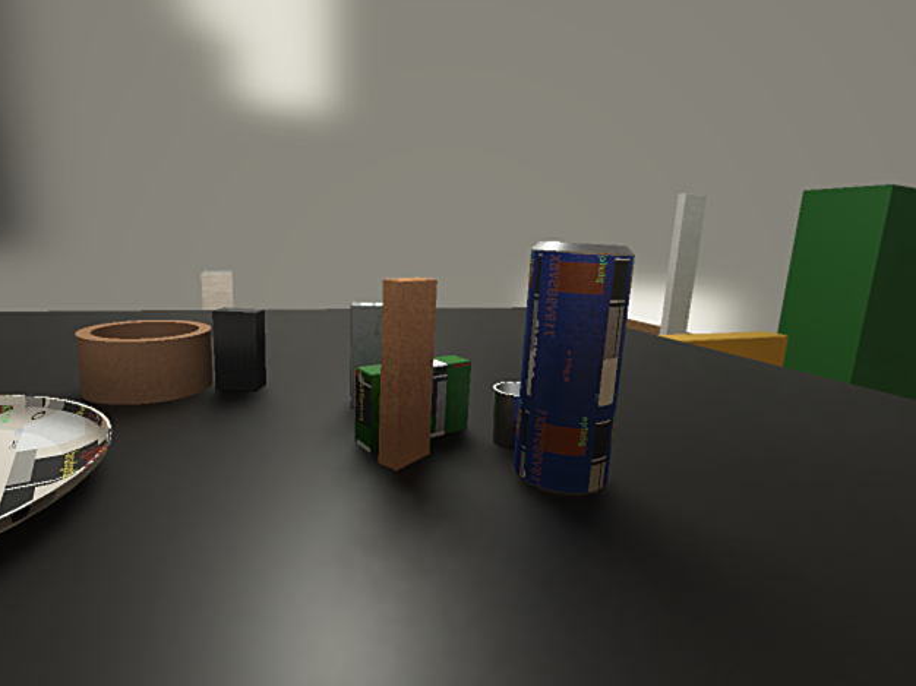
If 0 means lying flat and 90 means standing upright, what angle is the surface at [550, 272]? 90°.
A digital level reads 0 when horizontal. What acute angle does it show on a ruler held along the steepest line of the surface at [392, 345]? 90°.
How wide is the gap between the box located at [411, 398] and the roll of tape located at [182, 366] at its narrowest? 195 mm.
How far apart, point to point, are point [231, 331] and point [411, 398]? 197 mm.
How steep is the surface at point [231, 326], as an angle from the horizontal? 90°.
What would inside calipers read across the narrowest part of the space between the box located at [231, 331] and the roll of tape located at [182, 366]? 8 mm.
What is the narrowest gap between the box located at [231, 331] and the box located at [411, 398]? 166 mm.
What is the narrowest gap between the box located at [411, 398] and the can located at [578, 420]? 53 mm.
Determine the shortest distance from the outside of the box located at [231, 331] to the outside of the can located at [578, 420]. 231 mm.
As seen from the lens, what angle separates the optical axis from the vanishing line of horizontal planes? 12°.
